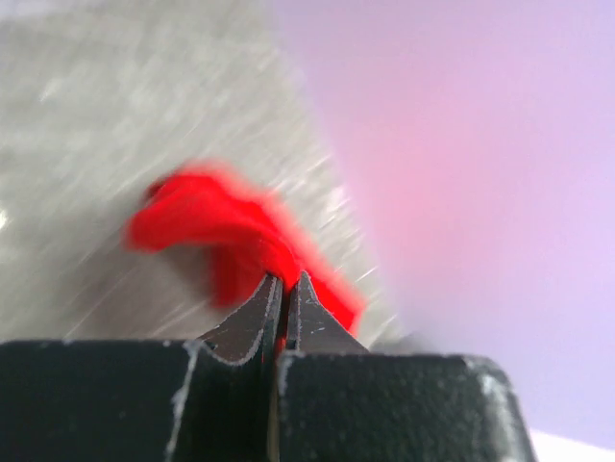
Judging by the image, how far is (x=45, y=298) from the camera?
38.2cm

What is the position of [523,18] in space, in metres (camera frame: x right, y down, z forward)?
(0.280, -0.277, 0.480)

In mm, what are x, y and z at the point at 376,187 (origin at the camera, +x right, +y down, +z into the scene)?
(137, -90, 737)

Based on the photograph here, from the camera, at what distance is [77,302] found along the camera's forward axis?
40.4cm

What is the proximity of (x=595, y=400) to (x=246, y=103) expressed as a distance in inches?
35.48

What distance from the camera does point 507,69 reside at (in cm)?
52.0

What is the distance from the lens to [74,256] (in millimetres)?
406

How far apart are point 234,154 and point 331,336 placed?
1.793ft

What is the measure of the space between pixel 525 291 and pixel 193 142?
644 millimetres

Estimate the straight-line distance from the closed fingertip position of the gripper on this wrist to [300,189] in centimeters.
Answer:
57.6

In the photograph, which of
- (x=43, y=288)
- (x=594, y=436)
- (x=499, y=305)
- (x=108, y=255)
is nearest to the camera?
(x=43, y=288)

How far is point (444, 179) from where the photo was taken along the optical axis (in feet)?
2.159

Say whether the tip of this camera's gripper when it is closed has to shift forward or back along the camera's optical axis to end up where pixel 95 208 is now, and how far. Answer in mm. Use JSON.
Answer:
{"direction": "forward", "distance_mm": 277}

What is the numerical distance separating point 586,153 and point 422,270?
0.365 meters

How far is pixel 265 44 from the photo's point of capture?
66.8 centimetres

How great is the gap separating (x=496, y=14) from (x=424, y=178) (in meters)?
0.267

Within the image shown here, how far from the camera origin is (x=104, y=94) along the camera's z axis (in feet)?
1.453

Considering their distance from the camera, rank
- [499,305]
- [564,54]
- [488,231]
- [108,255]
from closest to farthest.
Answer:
[108,255] < [564,54] < [488,231] < [499,305]

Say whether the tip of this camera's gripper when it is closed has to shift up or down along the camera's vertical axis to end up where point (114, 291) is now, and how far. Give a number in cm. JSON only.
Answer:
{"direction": "down", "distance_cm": 5.0}

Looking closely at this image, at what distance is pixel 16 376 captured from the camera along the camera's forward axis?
0.032 m

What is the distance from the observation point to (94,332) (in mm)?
416

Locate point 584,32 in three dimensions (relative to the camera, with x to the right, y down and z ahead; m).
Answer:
(0.344, -0.248, 0.460)

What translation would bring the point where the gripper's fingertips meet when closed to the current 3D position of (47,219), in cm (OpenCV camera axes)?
(-26.4, -3.2, 23.9)

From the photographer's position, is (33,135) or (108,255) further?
(108,255)

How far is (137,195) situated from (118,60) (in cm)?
16.8

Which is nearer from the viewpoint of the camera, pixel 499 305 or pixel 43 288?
pixel 43 288

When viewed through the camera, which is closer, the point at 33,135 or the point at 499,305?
the point at 33,135
